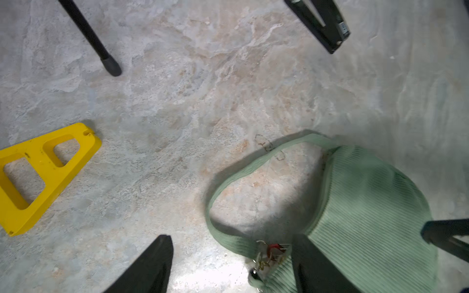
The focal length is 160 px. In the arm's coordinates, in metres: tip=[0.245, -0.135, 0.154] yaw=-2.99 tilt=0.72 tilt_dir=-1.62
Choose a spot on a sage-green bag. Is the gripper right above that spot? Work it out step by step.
Sage-green bag: at (368, 220)
Where the gripper would land: (213, 211)
Error right in the picture ≈ 0.202 m
Error up in the picture ≈ -0.010 m
Picture right, in the arm's axes = (cos(yaw), sin(yaw)) = (cos(-2.99), sin(-2.99)) = (-0.989, -0.151)
Picture up, in the arm's axes = (-sin(yaw), cos(yaw)) = (0.151, -0.989)
Move = error right * picture right + error up * picture up = 0.202 * (-0.989, -0.151) + (-0.010) * (0.151, -0.989) = (-0.201, -0.021) m
New position = tip + move = (0.245, -0.135) + (-0.201, -0.021) = (0.044, -0.156) m
Length of the move = sqrt((-0.201)^2 + (-0.021)^2) = 0.202 m
Lined up (within 0.02 m)? 0.202 >= 0.02, so no
